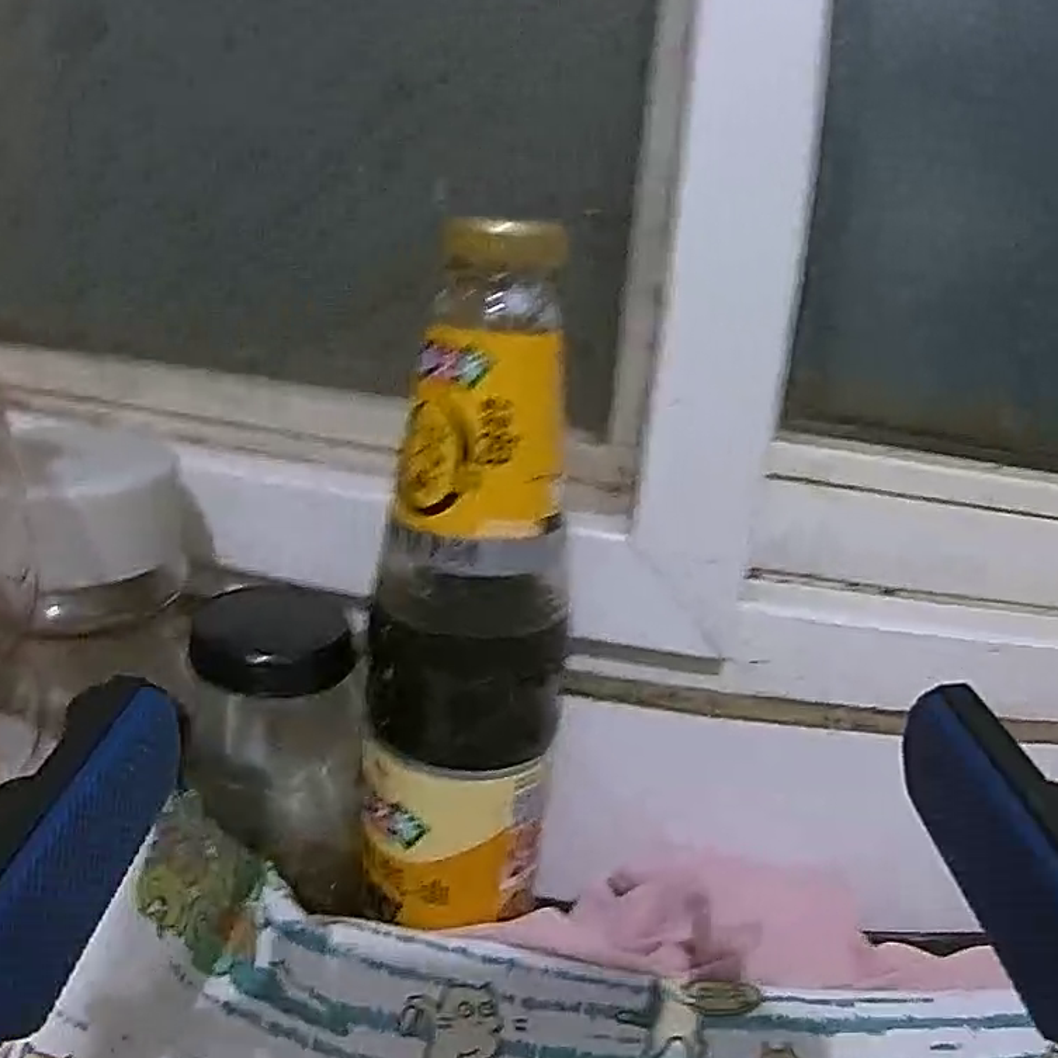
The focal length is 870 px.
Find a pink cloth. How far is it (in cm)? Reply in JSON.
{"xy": [690, 913], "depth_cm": 25.4}
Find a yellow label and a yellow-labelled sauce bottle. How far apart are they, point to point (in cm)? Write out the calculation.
Yellow label: at (479, 457), depth ≈ 21.3 cm
Yellow-labelled sauce bottle: at (471, 590), depth ≈ 21.8 cm
Offset in the image plane ≈ 3.4 cm
Depth offset = 21.8 − 21.3 = 0.5 cm
Distance = √(offset in the image plane² + depth offset²) = √(3.4² + 0.5²) = 3.4 cm
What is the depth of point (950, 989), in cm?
23.7
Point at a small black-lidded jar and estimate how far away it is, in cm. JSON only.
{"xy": [269, 654], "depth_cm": 23.7}
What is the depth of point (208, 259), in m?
0.308
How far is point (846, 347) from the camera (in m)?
0.343
